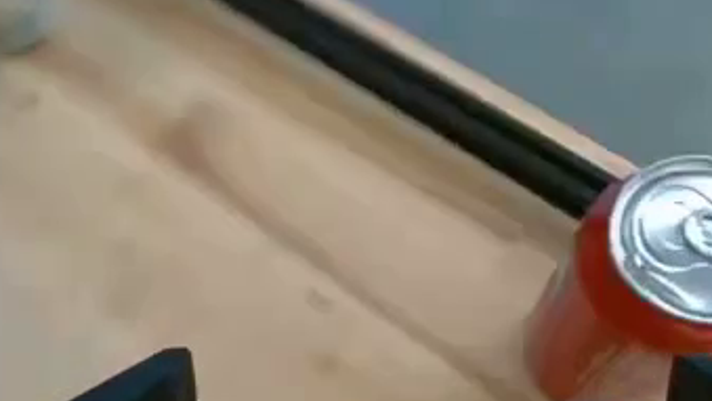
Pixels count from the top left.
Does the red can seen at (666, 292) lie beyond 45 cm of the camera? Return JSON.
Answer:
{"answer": false}
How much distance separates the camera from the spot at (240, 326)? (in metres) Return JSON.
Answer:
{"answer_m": 0.314}
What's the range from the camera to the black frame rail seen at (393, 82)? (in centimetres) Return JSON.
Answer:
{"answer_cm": 36.7}
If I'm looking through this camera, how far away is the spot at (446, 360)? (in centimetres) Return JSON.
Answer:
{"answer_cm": 30.1}
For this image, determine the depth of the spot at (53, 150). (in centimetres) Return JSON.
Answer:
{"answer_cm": 36.8}
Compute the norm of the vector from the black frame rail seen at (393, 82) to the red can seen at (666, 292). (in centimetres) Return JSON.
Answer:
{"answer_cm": 21.5}
